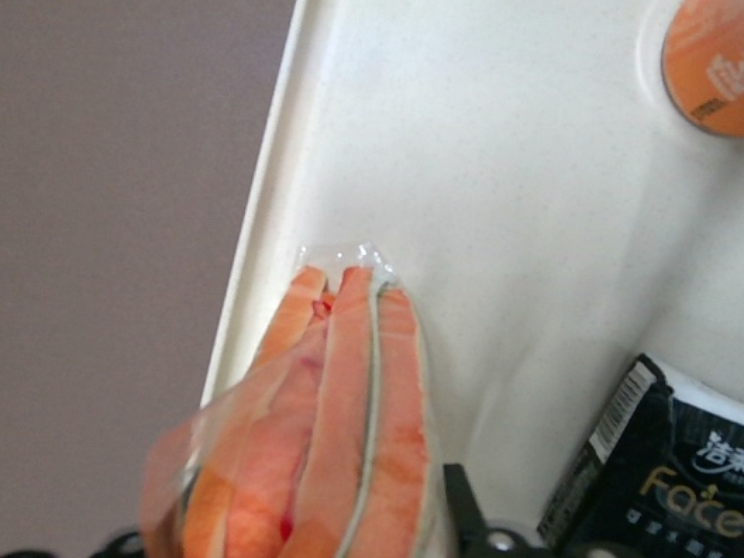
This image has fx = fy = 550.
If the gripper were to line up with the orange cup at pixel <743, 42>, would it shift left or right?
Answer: right
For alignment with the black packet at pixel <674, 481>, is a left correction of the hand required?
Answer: no
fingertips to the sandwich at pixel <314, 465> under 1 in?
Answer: no
